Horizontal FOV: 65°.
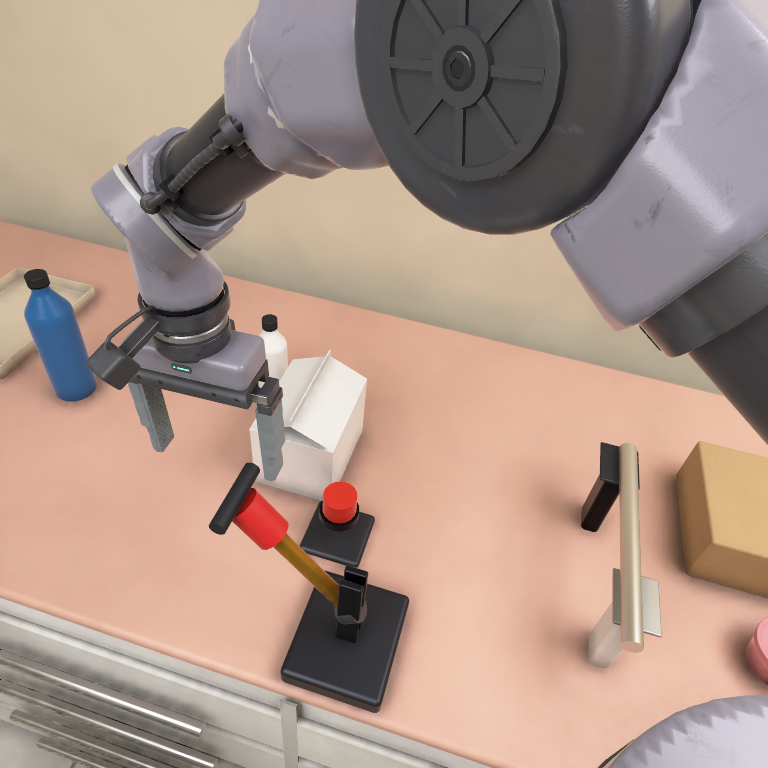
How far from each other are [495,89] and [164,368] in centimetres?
41.4

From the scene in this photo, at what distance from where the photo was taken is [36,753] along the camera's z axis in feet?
5.04

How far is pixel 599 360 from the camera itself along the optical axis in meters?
1.48

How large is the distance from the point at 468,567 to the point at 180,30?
1.20 meters

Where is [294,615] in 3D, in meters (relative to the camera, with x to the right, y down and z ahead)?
(-0.130, 0.335, 0.875)

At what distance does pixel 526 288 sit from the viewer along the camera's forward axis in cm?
141.1

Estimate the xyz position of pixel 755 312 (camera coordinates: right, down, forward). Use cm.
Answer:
(9.3, -1.8, 15.2)

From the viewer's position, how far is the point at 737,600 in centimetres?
95.5

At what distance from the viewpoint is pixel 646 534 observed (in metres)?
1.03

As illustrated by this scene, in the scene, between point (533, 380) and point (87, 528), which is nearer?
point (87, 528)

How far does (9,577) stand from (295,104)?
914mm

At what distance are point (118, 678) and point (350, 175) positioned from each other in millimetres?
1078

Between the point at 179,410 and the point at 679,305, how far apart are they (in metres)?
1.09

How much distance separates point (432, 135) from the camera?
0.18 m

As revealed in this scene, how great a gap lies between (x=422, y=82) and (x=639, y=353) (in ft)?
4.59

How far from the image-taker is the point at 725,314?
0.513 feet

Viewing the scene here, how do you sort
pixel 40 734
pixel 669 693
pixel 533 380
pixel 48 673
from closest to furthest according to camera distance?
pixel 669 693, pixel 48 673, pixel 533 380, pixel 40 734

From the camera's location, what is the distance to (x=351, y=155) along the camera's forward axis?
24.0cm

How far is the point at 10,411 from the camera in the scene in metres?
1.11

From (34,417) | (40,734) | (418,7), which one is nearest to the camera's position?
(418,7)

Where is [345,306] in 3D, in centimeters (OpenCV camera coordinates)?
(-9.1, -18.4, 143.4)

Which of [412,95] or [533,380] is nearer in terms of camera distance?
[412,95]

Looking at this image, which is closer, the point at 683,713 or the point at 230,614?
the point at 683,713
